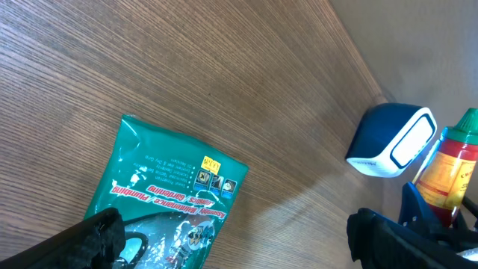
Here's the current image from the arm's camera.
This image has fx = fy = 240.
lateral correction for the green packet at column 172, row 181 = left
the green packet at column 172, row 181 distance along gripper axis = 0.107 m
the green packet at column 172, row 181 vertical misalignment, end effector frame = 0.062 m down
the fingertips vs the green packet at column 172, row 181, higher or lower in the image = lower
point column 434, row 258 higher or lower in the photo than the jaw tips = lower
